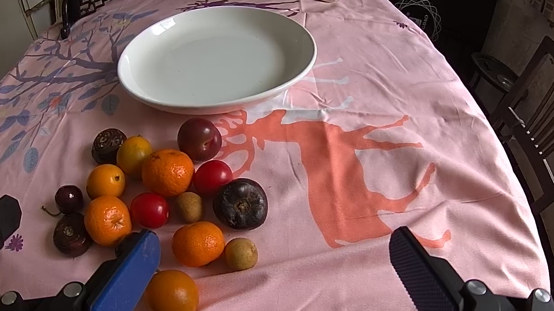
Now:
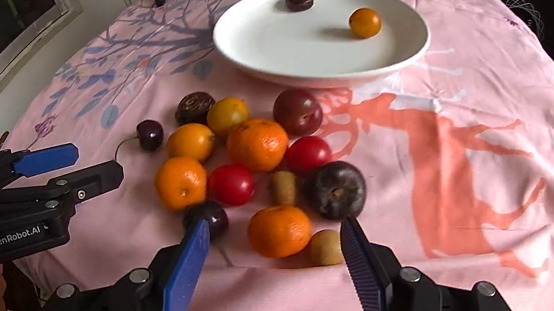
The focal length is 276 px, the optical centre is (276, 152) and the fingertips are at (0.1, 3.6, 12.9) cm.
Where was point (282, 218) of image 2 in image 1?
[198, 233]
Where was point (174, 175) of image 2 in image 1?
[98, 214]
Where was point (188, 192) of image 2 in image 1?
[114, 225]
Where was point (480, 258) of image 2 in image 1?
[380, 240]
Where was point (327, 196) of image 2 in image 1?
[233, 210]
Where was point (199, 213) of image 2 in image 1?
[127, 241]
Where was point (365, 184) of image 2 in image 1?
[265, 195]
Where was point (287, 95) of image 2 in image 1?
[188, 125]
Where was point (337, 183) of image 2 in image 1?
[240, 198]
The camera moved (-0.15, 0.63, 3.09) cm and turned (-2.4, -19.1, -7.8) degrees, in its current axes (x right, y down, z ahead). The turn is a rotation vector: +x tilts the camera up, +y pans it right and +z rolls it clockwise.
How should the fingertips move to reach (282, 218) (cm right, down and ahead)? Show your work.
In image 1: (198, 233)
Lens distortion: small
With the camera's turn undone = (198, 233) rotated by (2.4, 19.1, 7.8) degrees = (283, 213)
Disparity in y = 213 - 218 = -5 px, too small to triangulate
Depth ≈ 15.4 cm
Right of the camera = (x - centre x) * depth / focal length = (282 - 276) * 15.4 / 276 = 0.3 cm
Down from the camera = (y - centre y) * depth / focal length = (218 - 152) * 15.4 / 276 = 3.7 cm
Offset = (right, down, depth) - fingertips = (0.3, 3.7, 15.4) - (0.1, 3.6, 12.9) = (0.2, 0.1, 2.5) cm
Would closing now pinch that exact spot? no
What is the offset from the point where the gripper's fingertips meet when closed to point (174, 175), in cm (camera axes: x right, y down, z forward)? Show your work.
In image 1: (98, 214)
Lens distortion: too large to triangulate
Depth ≈ 18.0 cm
Right of the camera ≈ -7.0 cm
Down from the camera ≈ 1.6 cm
Offset = (right, down, depth) - fingertips = (-7.0, 1.6, 18.0) - (0.1, 3.6, 12.9) = (-7.1, -2.0, 5.1) cm
Would closing now pinch that exact spot? no
